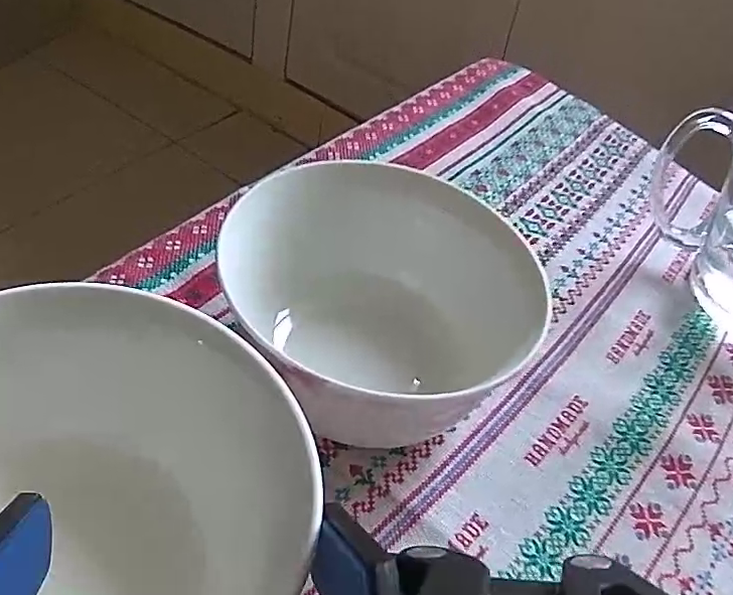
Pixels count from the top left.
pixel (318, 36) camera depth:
115.3 centimeters.
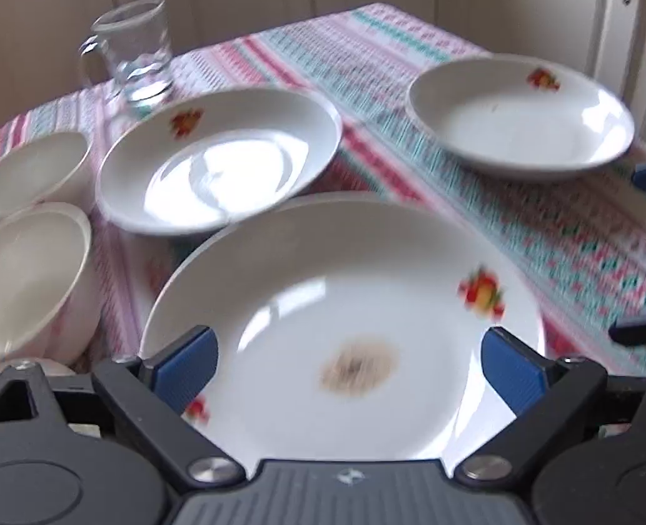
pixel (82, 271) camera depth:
21.1 centimeters.
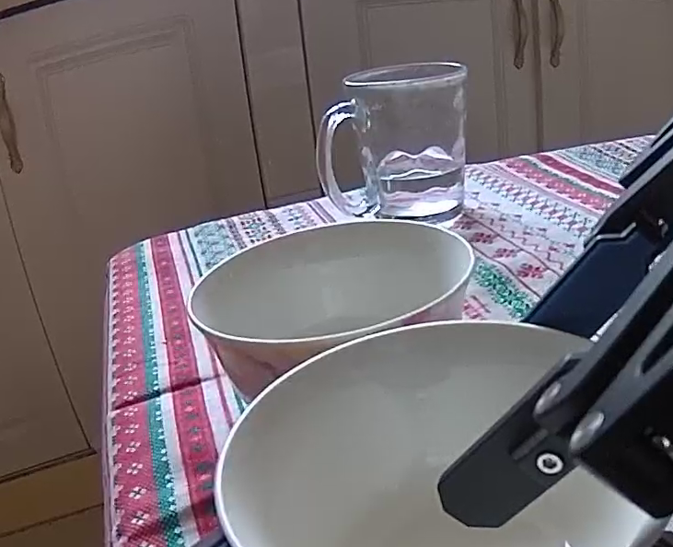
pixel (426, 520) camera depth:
18.1 centimeters.
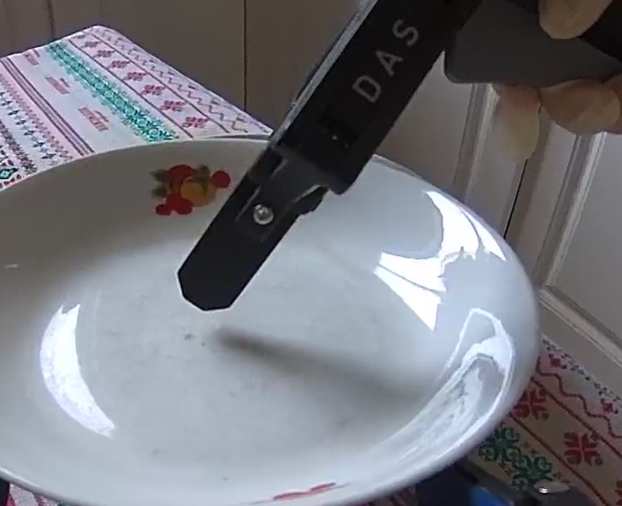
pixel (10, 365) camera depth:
15.8 centimeters.
